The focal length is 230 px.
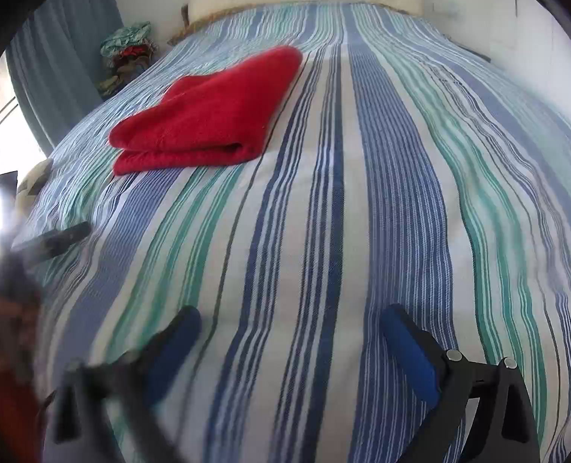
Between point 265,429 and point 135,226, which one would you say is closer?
point 265,429

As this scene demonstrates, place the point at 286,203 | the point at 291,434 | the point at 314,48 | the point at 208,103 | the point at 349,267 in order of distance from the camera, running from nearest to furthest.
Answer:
the point at 291,434 → the point at 349,267 → the point at 286,203 → the point at 208,103 → the point at 314,48

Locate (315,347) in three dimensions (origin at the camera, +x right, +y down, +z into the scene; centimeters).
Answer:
(1.2, 4.7, 8.5)

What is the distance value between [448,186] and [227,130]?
0.163 metres

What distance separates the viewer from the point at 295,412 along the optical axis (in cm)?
7.0

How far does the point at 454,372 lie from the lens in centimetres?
4.8

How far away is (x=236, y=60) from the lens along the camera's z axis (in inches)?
17.78

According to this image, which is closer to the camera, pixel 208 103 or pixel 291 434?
pixel 291 434

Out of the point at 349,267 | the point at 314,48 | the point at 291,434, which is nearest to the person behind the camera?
the point at 291,434

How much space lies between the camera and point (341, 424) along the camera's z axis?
0.064m

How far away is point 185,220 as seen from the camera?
139 millimetres

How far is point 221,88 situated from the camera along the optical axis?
188 mm

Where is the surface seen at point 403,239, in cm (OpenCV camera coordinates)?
(6.0, 0.4, 10.7)

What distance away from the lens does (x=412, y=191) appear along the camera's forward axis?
0.124m

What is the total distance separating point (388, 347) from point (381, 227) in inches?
2.38

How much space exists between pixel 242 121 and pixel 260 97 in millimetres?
44

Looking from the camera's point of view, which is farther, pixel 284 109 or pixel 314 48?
pixel 314 48

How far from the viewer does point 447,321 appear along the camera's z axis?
81mm

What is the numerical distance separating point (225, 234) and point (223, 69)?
0.473 meters

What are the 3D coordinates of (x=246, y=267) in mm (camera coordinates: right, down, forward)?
(-19, 18, 111)

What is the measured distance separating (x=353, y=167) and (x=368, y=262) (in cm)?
6.7

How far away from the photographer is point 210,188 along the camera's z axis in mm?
152

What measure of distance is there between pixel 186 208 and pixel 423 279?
5.80 inches
